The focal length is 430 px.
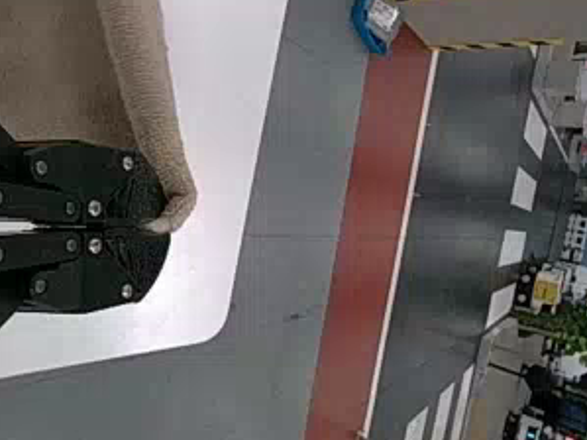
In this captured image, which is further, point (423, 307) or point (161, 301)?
point (423, 307)

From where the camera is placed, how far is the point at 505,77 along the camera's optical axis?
4.62 m

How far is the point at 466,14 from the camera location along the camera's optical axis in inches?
88.86

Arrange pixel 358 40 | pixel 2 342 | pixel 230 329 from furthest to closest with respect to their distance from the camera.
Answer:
pixel 358 40
pixel 230 329
pixel 2 342

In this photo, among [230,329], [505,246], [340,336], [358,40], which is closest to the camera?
[230,329]

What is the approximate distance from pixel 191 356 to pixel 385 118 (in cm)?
173.2

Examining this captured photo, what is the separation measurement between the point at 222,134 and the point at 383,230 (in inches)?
93.07

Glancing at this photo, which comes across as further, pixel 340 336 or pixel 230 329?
pixel 340 336

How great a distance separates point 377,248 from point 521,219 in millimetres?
5171

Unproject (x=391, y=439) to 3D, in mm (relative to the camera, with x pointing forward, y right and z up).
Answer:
(3636, 855, -1906)

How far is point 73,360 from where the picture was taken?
42.9cm

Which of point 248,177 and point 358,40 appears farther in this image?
point 358,40

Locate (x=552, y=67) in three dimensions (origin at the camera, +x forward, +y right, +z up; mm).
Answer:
(5817, 3649, 2144)

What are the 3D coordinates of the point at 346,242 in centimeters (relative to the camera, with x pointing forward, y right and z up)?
(242.7, 30.4, -13.0)

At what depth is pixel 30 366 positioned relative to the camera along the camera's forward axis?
15.63 inches

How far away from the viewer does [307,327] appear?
2248 mm

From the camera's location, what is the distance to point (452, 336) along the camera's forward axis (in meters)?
4.67

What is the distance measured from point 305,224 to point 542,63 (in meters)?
5.50

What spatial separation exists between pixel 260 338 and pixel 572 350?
7409 mm

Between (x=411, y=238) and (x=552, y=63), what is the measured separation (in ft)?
14.60

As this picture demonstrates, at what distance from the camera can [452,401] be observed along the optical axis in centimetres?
518.4

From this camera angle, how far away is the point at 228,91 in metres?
0.52

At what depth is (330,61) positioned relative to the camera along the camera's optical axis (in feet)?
6.58
